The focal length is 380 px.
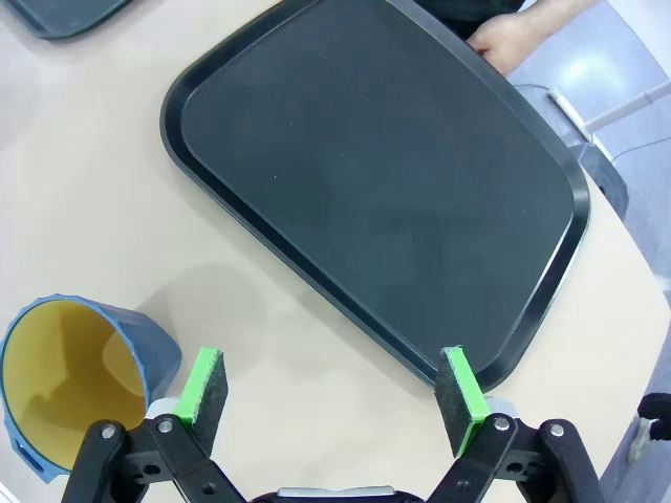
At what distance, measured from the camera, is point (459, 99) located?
1.003ft

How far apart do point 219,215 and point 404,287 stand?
142 mm

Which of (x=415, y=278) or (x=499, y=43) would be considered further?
(x=499, y=43)

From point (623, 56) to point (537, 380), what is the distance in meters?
2.626

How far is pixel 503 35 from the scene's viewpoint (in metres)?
0.346

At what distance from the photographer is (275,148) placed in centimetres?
26.5

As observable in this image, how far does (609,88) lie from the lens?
61.89 inches

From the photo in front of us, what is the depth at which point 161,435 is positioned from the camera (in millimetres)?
84

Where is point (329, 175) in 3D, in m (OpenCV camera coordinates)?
(-0.005, -0.063, 0.272)

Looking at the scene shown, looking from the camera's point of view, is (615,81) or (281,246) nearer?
(281,246)

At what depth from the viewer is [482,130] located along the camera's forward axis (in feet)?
1.007

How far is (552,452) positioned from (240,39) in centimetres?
32.0

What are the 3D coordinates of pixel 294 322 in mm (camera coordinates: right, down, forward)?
(-29, 42, 259)

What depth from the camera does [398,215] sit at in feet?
0.919

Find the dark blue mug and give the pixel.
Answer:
(73,393)

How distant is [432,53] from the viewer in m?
0.306

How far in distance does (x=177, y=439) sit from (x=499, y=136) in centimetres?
33.6

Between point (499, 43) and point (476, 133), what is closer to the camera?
point (476, 133)
